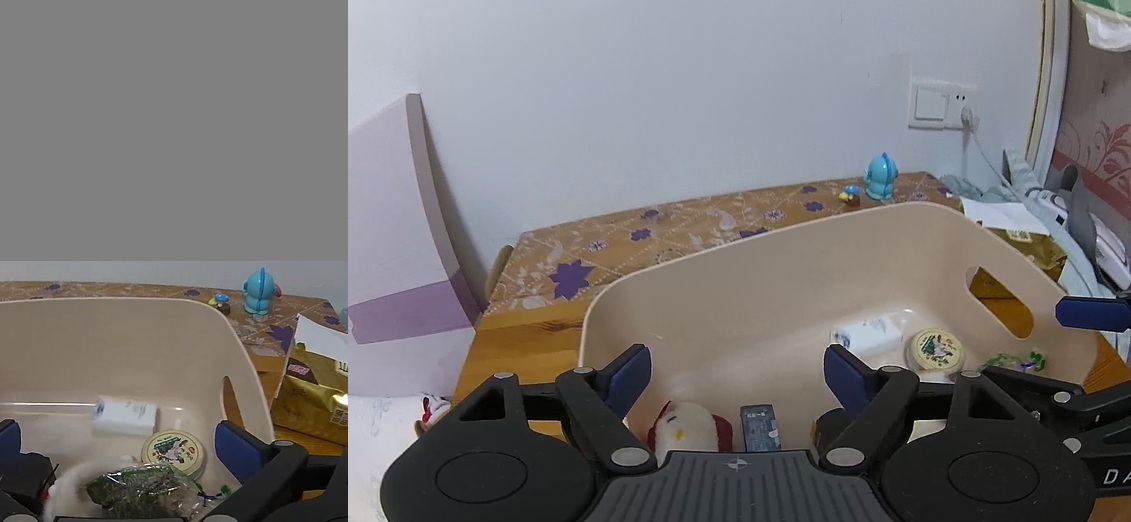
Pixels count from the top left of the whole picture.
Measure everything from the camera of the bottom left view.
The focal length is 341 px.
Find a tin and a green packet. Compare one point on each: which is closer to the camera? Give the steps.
Tin: at (173, 451), depth ≈ 26.8 cm
Green packet: at (148, 490), depth ≈ 18.6 cm
Depths: 18.6 < 26.8
Closer: green packet
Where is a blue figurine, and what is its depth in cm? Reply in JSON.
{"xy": [260, 292], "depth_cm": 47.2}
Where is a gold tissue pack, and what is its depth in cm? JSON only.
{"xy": [339, 390], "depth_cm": 26.0}
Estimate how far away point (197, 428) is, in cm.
29.9
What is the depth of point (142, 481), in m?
0.190
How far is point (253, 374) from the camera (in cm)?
19.7
